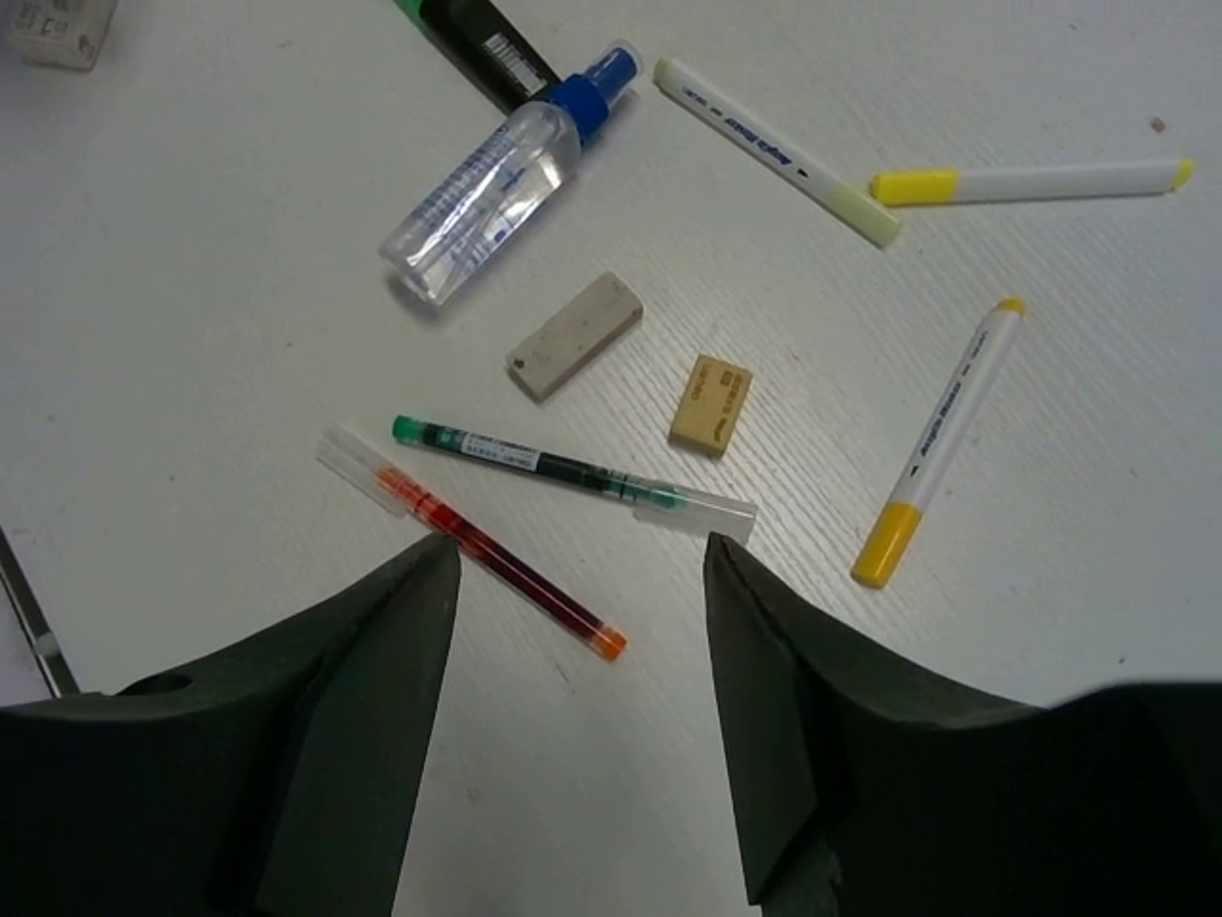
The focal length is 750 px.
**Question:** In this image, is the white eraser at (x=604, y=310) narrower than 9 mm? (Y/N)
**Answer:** N.

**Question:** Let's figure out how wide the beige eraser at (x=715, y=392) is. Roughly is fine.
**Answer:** Roughly 21 mm.

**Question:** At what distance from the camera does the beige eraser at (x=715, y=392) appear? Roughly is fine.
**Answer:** Roughly 278 mm.

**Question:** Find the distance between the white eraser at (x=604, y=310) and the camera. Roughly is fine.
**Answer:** Roughly 290 mm.

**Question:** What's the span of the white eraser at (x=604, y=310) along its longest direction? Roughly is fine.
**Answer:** Roughly 56 mm.

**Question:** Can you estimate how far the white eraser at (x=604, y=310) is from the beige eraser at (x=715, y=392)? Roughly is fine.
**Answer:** Roughly 54 mm.

